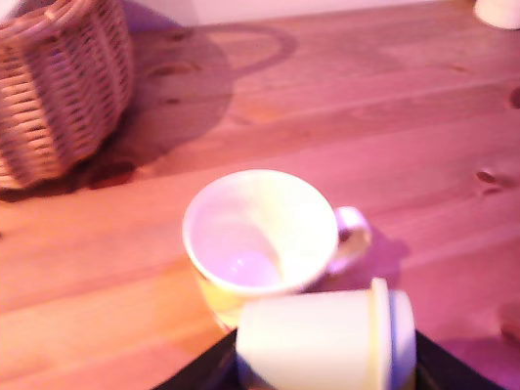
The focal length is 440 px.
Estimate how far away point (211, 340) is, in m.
0.284
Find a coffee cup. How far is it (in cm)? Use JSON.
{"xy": [261, 235], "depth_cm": 29.6}
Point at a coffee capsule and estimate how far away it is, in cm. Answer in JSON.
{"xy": [325, 347], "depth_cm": 10.7}
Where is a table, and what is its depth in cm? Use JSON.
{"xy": [456, 136], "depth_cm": 42.2}
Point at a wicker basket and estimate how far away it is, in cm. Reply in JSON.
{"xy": [51, 88], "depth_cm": 28.7}
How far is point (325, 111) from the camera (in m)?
0.431
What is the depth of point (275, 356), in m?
0.110
